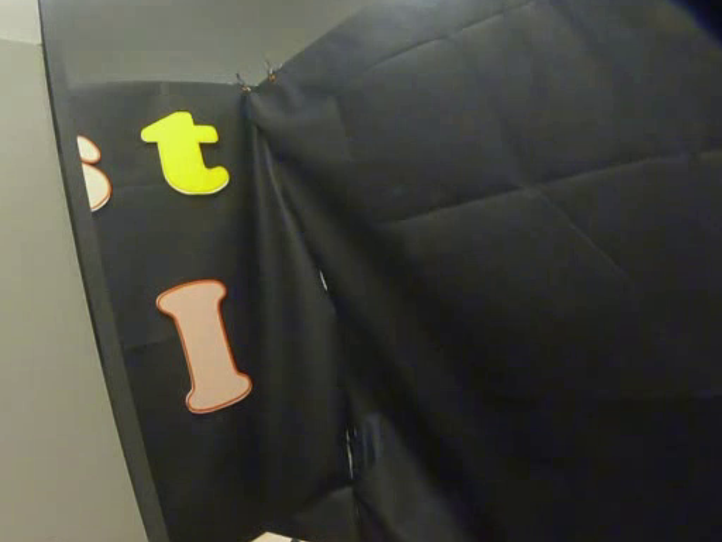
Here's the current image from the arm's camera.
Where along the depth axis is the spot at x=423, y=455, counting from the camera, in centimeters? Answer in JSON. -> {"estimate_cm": 97.5}
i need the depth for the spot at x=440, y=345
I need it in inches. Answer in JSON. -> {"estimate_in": 35.9}
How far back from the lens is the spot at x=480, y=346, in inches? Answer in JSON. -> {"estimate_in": 32.9}
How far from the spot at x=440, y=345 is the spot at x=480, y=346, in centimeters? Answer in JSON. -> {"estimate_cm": 10.1}
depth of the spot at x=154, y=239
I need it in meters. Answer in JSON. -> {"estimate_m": 0.898}
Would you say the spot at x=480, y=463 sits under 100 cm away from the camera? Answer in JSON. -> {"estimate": true}
